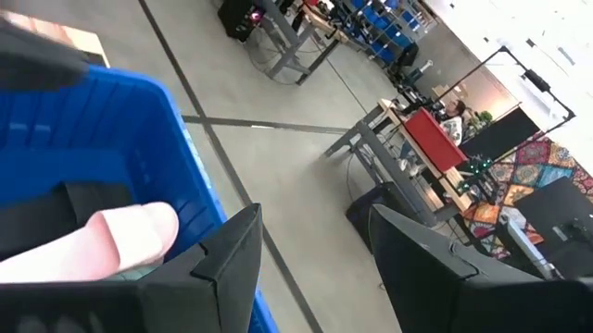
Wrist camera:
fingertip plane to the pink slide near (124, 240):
269mm
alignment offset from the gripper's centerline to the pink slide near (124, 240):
255mm to the left, 198mm down
